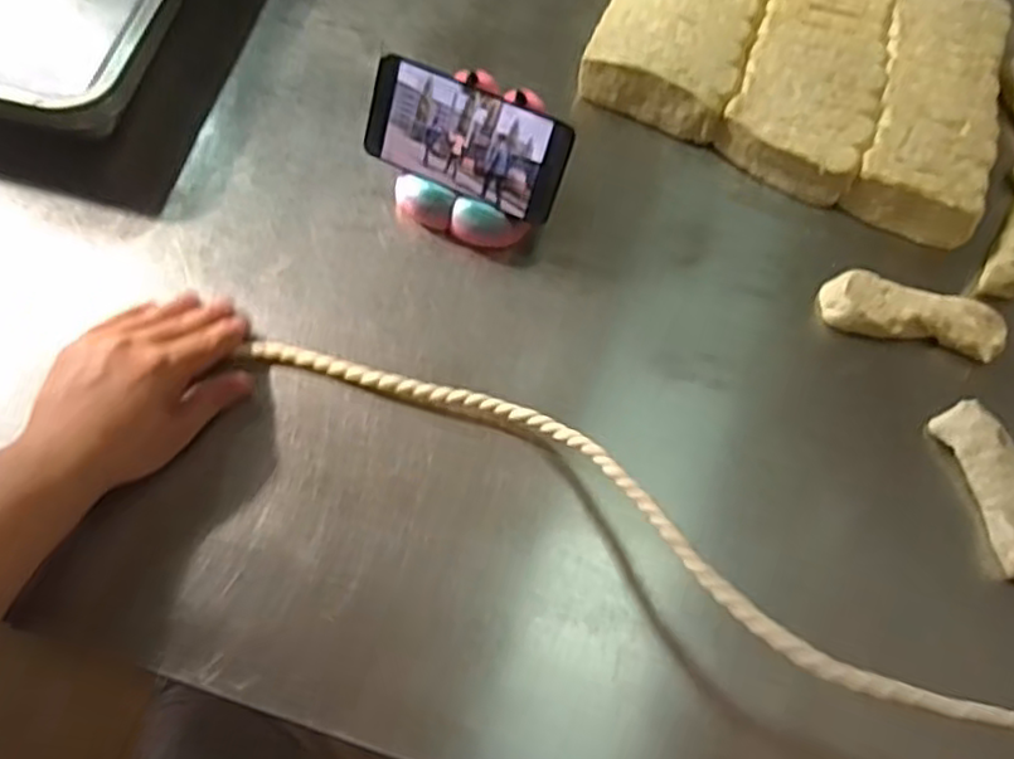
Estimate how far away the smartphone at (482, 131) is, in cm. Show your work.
Edges: (370, 103), (563, 176)
Physical size parallel to the image plane ≈ 15.8 cm
Size in the image = √((563 - 370)² + (176 - 103)²) = 206 px
Focal length ≈ 790 px
Depth = focal length × physical size / size in the image = 790 × 15.8 / 206 = 60.6 cm
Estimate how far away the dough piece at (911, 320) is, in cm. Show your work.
Edges: (816, 294), (1006, 335)
Physical size parallel to the image plane ≈ 15.4 cm
Size in the image = √((1006 - 816)² + (335 - 294)²) = 194 px
Depth = focal length × physical size / size in the image = 790 × 15.4 / 194 = 62.7 cm
